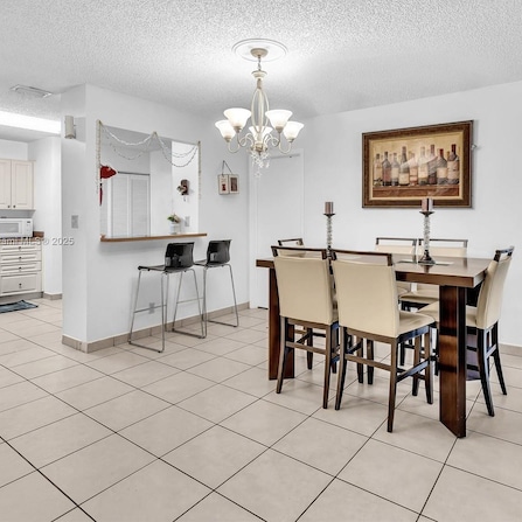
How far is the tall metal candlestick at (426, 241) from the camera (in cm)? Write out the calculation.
Endpoints: (426, 210), (426, 265)
Real span ≈ 38.2 cm
Span in the image = 265 - 210 = 55 px
Focal length ≈ 410 px
Depth = focal length · real span / span in the image = 410 · 38.2 / 55 = 284.8 cm
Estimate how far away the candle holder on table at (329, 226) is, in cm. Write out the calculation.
Endpoints: (329, 201), (329, 250)
Real span ≈ 37.7 cm
Span in the image = 250 - 201 = 49 px
Depth = focal length · real span / span in the image = 410 · 37.7 / 49 = 315.4 cm
